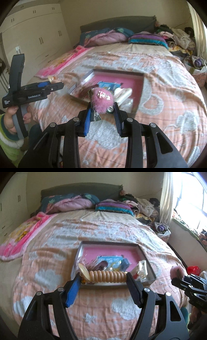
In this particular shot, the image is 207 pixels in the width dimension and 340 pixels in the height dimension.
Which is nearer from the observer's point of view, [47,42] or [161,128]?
[161,128]

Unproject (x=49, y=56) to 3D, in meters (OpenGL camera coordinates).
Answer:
(-1.651, 0.864, -1.921)

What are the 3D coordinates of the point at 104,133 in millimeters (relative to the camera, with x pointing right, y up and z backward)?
(5, -152, -214)

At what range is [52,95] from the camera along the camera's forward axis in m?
0.416

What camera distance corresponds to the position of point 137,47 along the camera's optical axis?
0.836m

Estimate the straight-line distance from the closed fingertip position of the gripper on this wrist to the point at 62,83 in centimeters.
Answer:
12.8

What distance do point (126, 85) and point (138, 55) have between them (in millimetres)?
424

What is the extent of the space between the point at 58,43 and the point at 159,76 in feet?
9.379

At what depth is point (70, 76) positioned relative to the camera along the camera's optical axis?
527 millimetres

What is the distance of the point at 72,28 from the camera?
7.014ft

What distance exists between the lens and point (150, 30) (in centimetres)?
127.8

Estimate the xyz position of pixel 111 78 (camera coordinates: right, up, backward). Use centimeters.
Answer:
(4.4, 3.6, -42.5)

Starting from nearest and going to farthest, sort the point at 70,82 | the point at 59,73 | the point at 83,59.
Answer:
the point at 70,82
the point at 59,73
the point at 83,59

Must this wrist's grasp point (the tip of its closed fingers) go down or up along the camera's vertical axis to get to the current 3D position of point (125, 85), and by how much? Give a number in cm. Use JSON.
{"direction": "up", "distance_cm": 3.2}

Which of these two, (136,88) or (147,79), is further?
(147,79)

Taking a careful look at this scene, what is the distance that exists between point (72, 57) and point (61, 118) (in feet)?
2.861

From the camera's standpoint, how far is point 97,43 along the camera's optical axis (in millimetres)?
1290

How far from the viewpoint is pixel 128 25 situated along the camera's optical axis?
1.460 meters

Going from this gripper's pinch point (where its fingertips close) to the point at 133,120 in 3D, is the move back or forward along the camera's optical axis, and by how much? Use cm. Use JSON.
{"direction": "back", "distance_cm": 5.7}

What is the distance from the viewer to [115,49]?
2.918ft

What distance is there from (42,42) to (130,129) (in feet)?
8.758

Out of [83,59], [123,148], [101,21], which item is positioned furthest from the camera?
[101,21]

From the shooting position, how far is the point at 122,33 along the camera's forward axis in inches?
43.04

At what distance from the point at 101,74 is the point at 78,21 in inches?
103.34

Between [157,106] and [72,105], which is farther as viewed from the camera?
[72,105]

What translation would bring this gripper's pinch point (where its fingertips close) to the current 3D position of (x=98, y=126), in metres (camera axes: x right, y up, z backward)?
(-0.017, -0.100, -0.109)

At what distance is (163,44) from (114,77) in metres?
1.051
